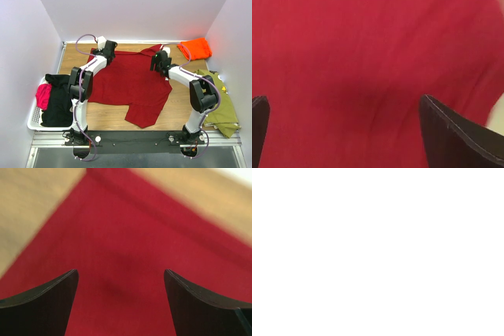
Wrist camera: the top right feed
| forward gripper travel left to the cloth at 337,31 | 7.3 centimetres |
